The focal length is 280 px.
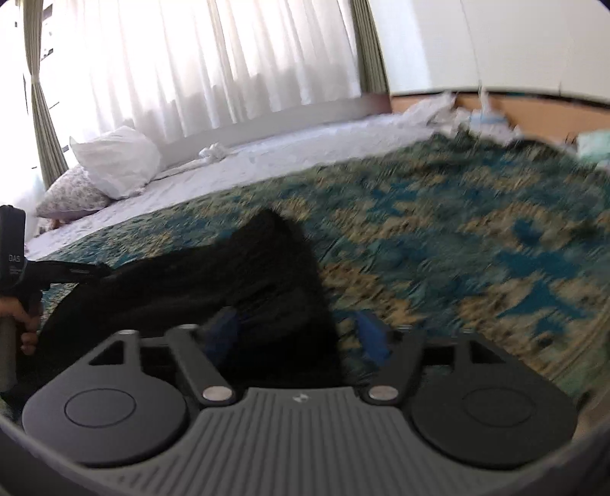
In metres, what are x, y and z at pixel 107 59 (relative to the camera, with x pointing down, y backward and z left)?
(-1.182, -1.229, 1.259)

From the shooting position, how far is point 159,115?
148.7 cm

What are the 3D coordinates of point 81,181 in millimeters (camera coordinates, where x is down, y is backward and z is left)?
(-272, -977, 996)

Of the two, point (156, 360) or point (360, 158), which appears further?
point (360, 158)

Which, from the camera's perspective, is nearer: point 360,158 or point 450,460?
point 450,460

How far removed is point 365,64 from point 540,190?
1653 mm

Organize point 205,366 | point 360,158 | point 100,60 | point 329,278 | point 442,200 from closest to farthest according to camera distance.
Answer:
1. point 205,366
2. point 329,278
3. point 442,200
4. point 360,158
5. point 100,60

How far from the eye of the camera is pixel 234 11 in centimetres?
128.6

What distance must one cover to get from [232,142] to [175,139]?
14.42 inches

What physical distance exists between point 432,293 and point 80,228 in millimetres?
1038

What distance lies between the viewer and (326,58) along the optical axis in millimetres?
1520

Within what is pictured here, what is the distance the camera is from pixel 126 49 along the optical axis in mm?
1236

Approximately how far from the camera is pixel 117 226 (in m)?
0.595

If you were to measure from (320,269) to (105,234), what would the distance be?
0.581 meters

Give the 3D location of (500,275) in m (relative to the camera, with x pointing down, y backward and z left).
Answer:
(0.026, -0.186, -0.158)

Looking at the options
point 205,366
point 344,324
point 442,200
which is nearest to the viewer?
point 205,366

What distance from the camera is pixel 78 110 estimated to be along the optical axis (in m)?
1.306

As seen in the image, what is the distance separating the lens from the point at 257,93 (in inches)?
61.17

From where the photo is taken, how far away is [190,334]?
87 mm

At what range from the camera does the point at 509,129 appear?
60.0cm

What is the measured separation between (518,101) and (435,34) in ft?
1.703

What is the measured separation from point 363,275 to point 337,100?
1.679 m

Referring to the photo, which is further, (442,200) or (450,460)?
(442,200)
